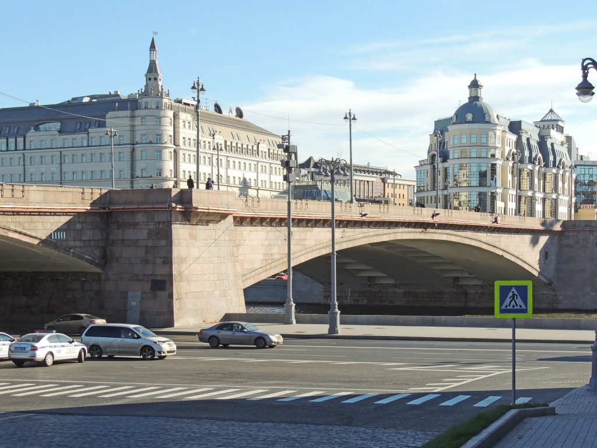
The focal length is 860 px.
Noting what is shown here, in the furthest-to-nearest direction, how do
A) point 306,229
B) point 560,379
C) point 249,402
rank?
1. point 306,229
2. point 560,379
3. point 249,402

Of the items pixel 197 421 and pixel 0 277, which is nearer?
pixel 197 421

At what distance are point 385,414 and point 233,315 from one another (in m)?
29.6

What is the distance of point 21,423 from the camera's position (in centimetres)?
1758

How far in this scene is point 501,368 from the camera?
28.6 m

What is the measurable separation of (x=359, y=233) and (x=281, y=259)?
27.9 ft

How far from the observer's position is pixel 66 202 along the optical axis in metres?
42.9

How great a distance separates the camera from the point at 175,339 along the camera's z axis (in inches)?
1630

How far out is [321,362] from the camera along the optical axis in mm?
30469

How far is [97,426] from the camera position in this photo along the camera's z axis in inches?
682

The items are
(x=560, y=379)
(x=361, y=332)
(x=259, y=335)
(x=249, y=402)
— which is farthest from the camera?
(x=361, y=332)

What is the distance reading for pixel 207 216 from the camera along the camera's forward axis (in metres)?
47.3

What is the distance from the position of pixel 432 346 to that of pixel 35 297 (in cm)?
2383

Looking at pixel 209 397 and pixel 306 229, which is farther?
pixel 306 229

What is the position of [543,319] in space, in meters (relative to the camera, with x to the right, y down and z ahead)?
(13.63, 5.33, 47.84)

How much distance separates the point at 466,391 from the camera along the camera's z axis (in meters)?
23.1

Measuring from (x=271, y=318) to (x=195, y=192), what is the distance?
902 centimetres

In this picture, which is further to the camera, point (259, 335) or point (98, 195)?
point (98, 195)

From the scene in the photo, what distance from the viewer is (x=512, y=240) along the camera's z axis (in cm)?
7900

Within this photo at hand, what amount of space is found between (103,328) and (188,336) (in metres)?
9.61

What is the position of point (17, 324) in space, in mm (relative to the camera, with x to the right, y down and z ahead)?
(-16322, 5835, 49938)

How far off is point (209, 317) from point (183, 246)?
14.1 ft

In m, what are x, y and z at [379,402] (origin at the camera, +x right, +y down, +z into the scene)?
(1.96, 4.33, 20.84)
